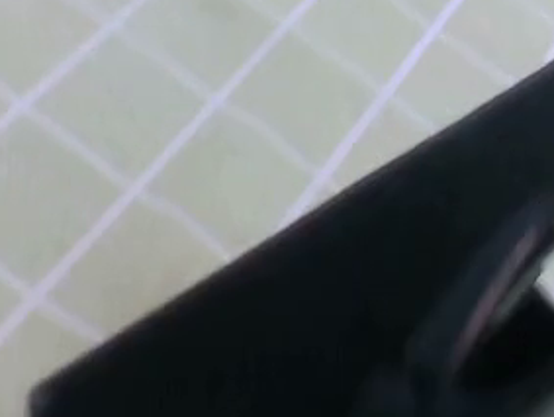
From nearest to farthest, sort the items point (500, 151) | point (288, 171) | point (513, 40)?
point (500, 151), point (288, 171), point (513, 40)

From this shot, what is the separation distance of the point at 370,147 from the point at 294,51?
41 millimetres

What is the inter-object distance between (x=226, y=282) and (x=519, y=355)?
4.13 inches

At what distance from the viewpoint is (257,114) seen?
0.351 meters

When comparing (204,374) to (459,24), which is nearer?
(204,374)

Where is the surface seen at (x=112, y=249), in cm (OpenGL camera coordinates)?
(-4.3, -1.1, -30.4)

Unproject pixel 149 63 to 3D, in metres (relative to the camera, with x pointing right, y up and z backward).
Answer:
(-0.037, 0.043, -0.346)

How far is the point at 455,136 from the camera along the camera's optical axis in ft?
0.816

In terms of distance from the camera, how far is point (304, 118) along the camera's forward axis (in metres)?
0.359

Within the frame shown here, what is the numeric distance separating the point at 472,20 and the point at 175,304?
0.253 metres

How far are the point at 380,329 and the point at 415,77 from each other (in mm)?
153

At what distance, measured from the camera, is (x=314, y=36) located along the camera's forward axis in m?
0.382

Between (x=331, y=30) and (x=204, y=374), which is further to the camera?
(x=331, y=30)

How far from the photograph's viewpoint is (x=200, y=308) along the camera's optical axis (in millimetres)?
202

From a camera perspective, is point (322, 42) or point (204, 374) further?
point (322, 42)

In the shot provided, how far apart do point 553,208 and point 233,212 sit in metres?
0.164

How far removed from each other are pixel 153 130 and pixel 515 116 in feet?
0.360

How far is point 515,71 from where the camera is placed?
414 mm

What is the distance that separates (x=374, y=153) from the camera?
36.2cm

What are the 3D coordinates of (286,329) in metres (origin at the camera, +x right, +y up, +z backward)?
(0.002, -0.023, -0.226)

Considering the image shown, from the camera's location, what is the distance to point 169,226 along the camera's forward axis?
31.5 cm

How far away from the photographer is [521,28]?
432mm

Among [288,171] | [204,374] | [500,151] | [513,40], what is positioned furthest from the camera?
[513,40]
